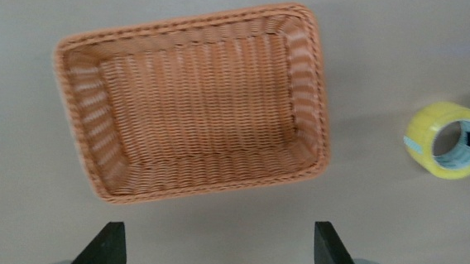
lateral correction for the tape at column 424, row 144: right
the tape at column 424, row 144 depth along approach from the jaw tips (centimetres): 31
